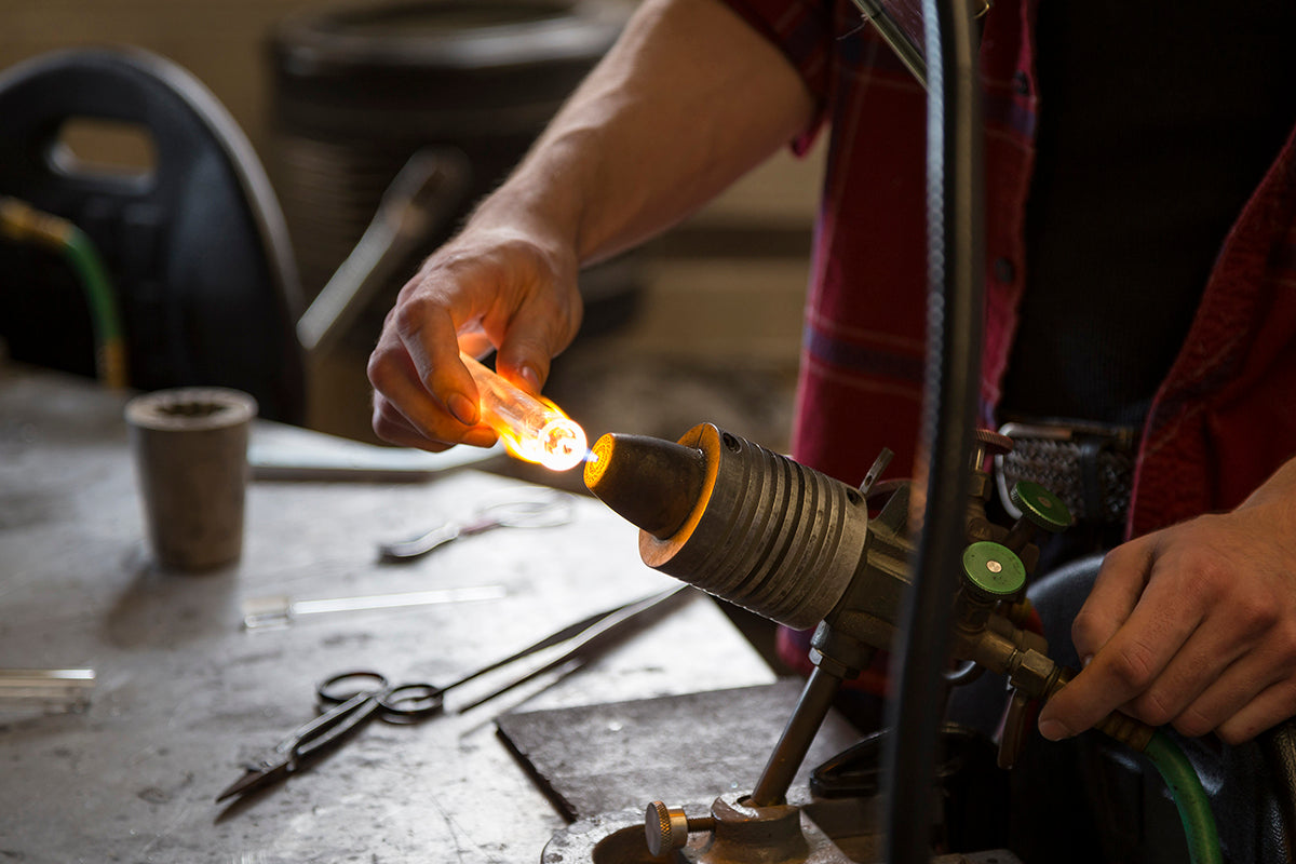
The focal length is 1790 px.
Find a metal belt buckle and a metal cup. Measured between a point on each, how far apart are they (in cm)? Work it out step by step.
Metal belt buckle: pixel (1074, 466), depth ≈ 99.6 cm
Metal cup: pixel (192, 472), depth ≈ 112.3 cm
Difference across the image ≈ 52.3 cm
Depth difference = 112.3 − 99.6 = 12.7 cm
Distance = √(difference across the image² + depth difference²) = √(52.3² + 12.7²) = 53.8 cm
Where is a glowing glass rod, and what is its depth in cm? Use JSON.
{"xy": [527, 421], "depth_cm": 89.3}
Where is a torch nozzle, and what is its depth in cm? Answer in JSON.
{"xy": [647, 481], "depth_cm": 77.9}
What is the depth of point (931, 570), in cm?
61.5
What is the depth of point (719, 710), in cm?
98.4
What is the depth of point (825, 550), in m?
0.786
